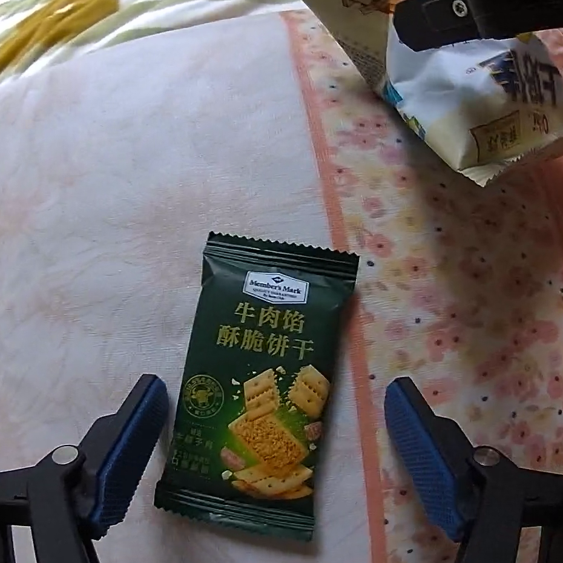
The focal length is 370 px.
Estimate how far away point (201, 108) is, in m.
0.170
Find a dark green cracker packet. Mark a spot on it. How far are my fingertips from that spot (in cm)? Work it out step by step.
Where the fingertips would meet: pixel (277, 387), depth ~ 13.1 cm
Dark green cracker packet: pixel (255, 392), depth ~ 11.7 cm
Forward = object depth - fingertip depth = 11.7 - 13.1 = -1.4 cm
Right of the fingertips ~ -0.7 cm
Down from the fingertips ~ -0.2 cm
Total distance = sqrt(forward**2 + right**2 + down**2) = sqrt((-1.4)**2 + (-0.7)**2 + (-0.2)**2) = 1.6 cm
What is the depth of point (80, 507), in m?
0.061
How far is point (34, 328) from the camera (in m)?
0.137
